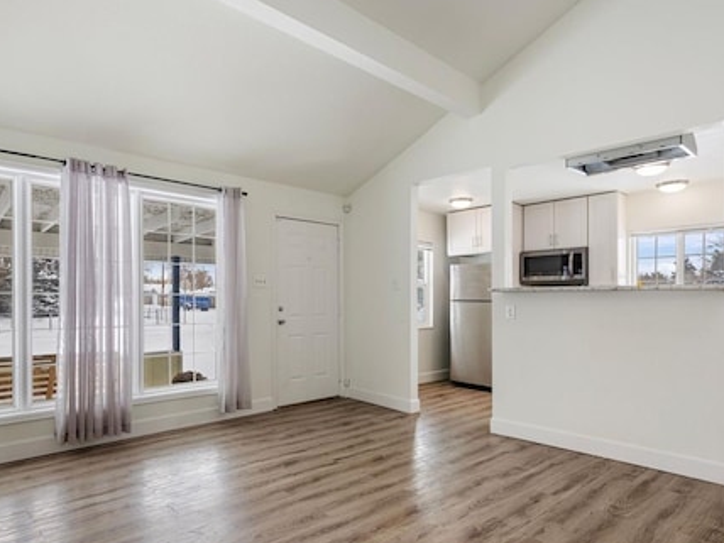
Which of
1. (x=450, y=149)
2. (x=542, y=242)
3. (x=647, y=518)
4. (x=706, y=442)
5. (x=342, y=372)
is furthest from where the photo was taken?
(x=542, y=242)

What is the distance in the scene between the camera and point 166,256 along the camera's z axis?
4278 mm

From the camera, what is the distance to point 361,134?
4646 mm

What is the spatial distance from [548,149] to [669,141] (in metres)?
0.78

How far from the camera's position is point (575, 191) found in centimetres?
611

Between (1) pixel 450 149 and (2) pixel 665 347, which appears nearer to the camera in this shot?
(2) pixel 665 347

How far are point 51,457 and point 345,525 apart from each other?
2.48 meters

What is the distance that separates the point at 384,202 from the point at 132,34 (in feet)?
9.82

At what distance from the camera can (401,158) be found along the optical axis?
5102 millimetres

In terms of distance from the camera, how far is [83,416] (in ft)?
11.2

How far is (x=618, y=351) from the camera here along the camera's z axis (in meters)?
3.60

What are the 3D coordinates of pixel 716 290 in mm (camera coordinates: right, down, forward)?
(2236, 137, 3182)

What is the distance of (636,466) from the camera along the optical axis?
3.40m

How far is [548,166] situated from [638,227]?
2258mm

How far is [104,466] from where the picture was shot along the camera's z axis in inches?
123

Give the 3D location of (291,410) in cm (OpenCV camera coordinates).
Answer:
(-78, 152, 488)

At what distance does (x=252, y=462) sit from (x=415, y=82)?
309 cm

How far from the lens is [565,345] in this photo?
386 cm

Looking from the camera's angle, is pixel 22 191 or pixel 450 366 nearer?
pixel 22 191

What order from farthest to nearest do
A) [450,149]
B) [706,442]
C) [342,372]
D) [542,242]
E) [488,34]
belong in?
1. [542,242]
2. [342,372]
3. [450,149]
4. [488,34]
5. [706,442]

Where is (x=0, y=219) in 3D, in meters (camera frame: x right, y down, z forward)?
(-2.80, -0.40, 3.37)

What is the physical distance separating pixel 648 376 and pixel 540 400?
2.65ft

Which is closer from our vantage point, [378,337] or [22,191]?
[22,191]
